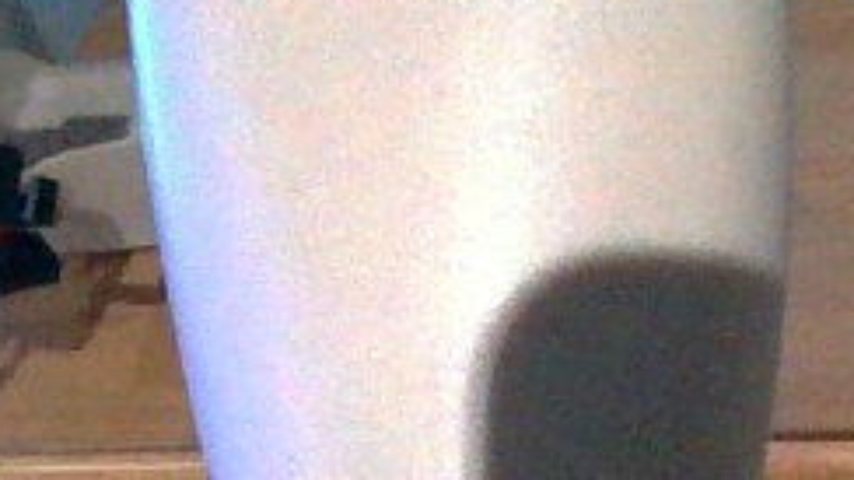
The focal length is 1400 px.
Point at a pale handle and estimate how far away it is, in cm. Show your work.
Position in the image: (432, 57)
Edge pixels: (192, 385), (778, 336)
Apparent size = √((778 - 192)² + (385 - 336)²) = 588 px
Real size ≈ 3.1 cm
Distance = focal length · real size / apparent size = 1400 · 3.1 / 588 = 7.4 cm
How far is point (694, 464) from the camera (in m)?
0.069
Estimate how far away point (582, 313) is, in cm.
6.7
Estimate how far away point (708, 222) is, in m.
0.069
